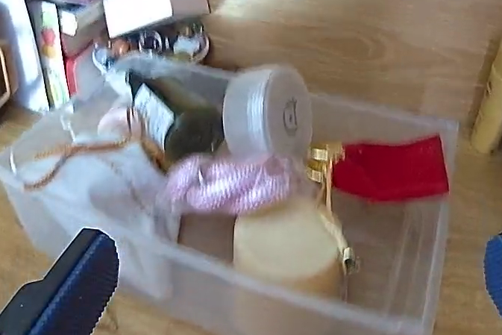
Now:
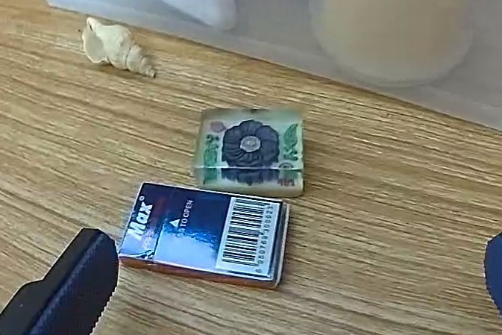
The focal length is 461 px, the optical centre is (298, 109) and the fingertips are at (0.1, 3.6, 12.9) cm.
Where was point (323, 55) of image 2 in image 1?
[231, 327]
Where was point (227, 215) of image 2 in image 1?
out of view
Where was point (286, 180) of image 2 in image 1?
out of view
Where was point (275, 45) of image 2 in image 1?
[199, 317]
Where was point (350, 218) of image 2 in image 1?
out of view
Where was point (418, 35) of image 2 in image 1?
[288, 333]
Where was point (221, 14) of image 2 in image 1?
[162, 294]
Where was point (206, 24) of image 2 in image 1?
[152, 297]
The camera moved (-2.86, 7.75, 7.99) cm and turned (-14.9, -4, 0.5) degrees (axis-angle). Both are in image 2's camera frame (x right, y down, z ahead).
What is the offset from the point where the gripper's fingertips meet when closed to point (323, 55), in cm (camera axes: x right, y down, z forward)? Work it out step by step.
Match in image 1: (231, 327)
Lens distortion: too large to triangulate
Depth by eye ≈ 17.3 cm
Right of the camera = (x - centre x) · depth / focal length = (323 - 298) · 17.3 / 461 = 0.9 cm
Down from the camera = (y - centre y) · depth / focal length = (55 - 109) · 17.3 / 461 = -2.0 cm
From the fingertips = (right, down, depth) - fingertips = (0.9, -2.0, 17.3) - (0.1, 3.6, 12.9) = (0.8, -5.6, 4.4) cm
Is that point where the fingertips would close? no
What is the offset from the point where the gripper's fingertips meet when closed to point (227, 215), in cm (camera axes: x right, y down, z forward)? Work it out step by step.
Match in image 1: out of view, so can't triangulate
Depth by eye ≈ 13.5 cm
Right of the camera = (x - centre x) · depth / focal length = (227 - 298) · 13.5 / 461 = -2.1 cm
Down from the camera = (y - centre y) · depth / focal length = (215 - 109) · 13.5 / 461 = 3.1 cm
From the fingertips = (right, down, depth) - fingertips = (-2.1, 3.1, 13.5) - (0.1, 3.6, 12.9) = (-2.2, -0.5, 0.6) cm
Is that point where the fingertips would close? maybe
